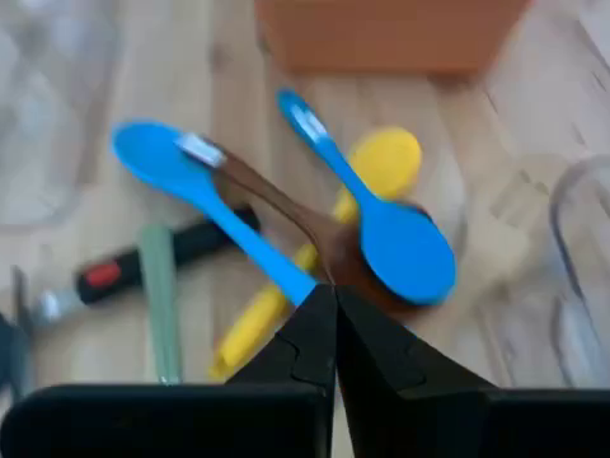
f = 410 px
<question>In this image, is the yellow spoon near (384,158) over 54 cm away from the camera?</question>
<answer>No</answer>
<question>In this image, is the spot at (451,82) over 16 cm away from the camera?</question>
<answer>Yes</answer>
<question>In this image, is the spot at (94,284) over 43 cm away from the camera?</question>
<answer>No</answer>
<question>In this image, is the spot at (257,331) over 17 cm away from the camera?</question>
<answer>Yes</answer>
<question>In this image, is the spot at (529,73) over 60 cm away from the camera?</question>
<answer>No</answer>
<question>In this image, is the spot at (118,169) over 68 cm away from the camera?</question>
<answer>No</answer>
